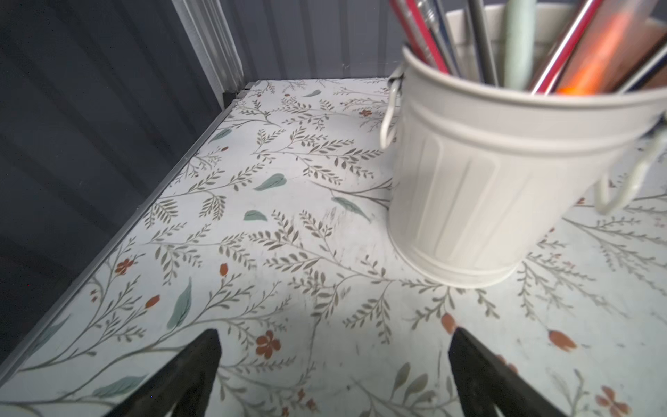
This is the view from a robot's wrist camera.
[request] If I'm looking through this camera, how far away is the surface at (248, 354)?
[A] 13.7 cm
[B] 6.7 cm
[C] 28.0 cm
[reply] A
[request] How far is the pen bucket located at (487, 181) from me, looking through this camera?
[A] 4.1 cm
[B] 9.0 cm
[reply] B
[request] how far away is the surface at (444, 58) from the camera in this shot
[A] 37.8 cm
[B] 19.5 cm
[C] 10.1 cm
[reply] C
